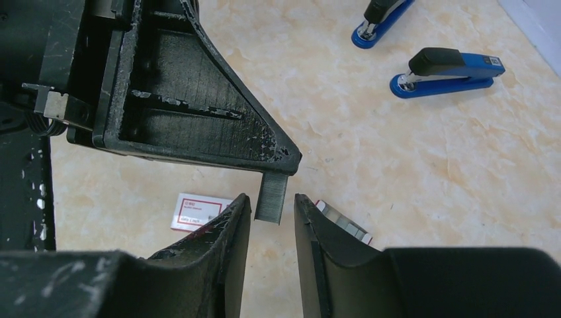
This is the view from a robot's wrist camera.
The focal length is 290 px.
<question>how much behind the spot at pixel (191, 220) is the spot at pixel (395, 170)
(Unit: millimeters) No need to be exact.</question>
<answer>Roughly 51 millimetres.</answer>
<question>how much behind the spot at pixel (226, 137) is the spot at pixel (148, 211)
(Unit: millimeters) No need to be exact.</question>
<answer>Roughly 185 millimetres.</answer>
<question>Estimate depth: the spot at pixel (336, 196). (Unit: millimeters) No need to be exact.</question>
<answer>Roughly 335 millimetres.</answer>
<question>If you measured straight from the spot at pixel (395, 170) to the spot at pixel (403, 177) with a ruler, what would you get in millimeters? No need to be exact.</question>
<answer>Roughly 12 millimetres.</answer>
